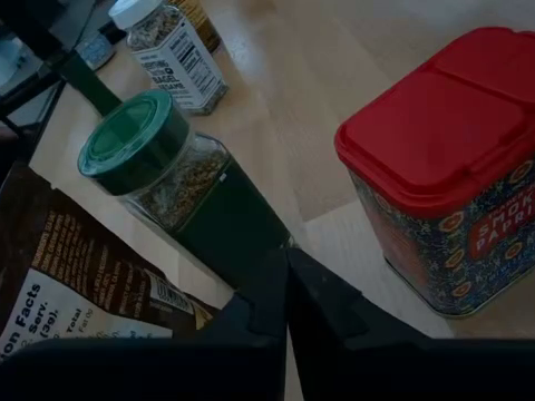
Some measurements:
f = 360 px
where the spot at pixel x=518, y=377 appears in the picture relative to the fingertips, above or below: Below
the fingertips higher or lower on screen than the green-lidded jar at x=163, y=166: Lower
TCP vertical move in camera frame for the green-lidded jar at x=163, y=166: Up
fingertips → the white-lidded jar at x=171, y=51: 0.24 metres
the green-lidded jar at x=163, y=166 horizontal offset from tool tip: 0.04 metres to the left
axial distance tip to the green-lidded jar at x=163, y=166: 0.03 metres
